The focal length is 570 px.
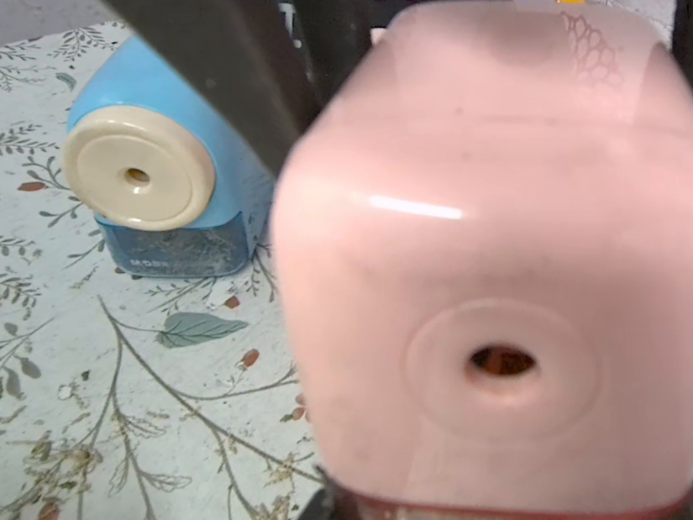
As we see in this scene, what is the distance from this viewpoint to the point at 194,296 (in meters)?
0.276

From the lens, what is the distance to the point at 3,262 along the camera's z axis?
29.8 cm

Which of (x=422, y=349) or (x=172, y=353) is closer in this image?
(x=422, y=349)

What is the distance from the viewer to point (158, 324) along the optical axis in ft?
0.876

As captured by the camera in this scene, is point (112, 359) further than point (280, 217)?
Yes

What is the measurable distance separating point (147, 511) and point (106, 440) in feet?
0.105

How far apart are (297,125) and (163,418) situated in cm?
18.8

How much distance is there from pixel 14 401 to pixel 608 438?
0.237 m

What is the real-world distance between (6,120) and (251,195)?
182 millimetres

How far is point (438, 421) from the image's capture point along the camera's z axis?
2.64 inches

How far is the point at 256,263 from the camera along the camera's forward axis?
0.286 meters

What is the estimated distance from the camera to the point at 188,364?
0.829ft

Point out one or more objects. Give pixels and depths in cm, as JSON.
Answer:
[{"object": "pink sharpener", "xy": [508, 279], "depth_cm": 5.3}]

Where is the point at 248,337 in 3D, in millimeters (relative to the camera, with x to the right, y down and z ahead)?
(-37, 29, 258)

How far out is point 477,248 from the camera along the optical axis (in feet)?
0.174

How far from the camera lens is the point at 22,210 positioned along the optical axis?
0.321 meters

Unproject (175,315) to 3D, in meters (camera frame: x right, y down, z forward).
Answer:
(-0.066, 0.020, 0.269)

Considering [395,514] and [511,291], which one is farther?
[395,514]
